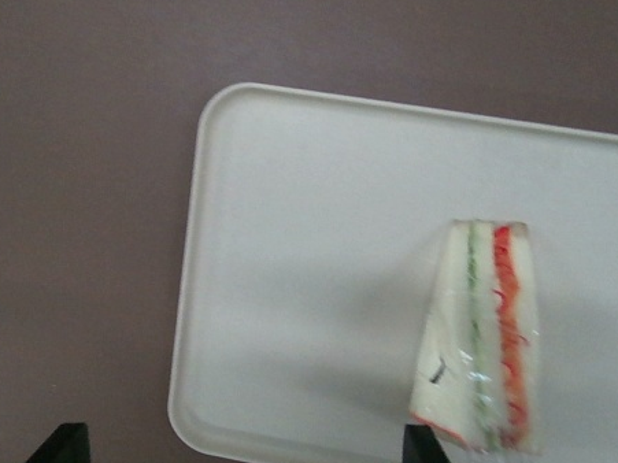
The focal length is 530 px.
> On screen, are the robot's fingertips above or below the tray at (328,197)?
Below.
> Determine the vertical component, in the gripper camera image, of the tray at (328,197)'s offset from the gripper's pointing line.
Up: 6.1 cm.
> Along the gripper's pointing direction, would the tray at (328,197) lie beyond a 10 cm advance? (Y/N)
Y.
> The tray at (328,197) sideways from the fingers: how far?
Right: 3.9 cm.
